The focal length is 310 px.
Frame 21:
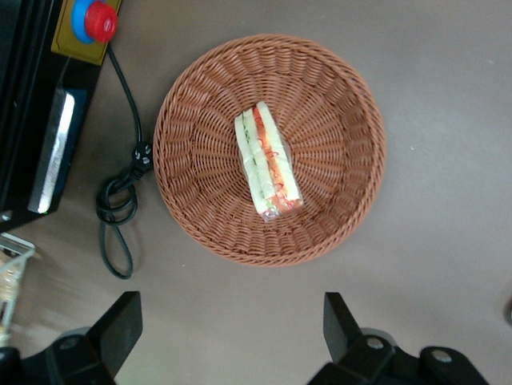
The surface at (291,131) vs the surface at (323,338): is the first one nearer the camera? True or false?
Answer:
True
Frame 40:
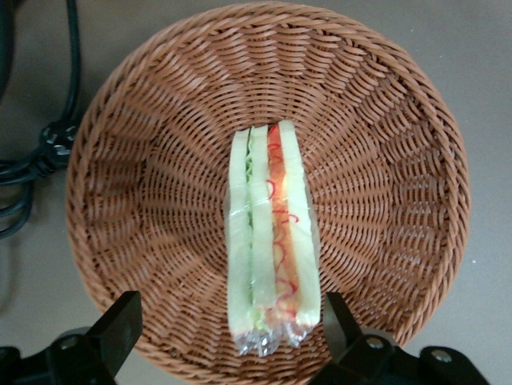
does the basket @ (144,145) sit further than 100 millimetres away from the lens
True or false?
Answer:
True
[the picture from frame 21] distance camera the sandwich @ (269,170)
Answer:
347 millimetres
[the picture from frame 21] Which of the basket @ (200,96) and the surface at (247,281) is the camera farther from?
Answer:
The surface at (247,281)
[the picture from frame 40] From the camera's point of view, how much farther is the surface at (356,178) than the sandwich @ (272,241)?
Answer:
80 millimetres
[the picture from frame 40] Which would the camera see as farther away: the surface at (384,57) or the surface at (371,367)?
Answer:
The surface at (384,57)
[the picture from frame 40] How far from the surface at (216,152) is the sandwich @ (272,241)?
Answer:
109 millimetres
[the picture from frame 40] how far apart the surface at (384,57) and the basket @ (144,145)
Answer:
191 millimetres
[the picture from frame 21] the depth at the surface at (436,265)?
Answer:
473 millimetres
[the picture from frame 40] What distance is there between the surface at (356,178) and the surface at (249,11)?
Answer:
149 millimetres
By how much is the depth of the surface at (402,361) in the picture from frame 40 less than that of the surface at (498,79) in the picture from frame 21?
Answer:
304 millimetres
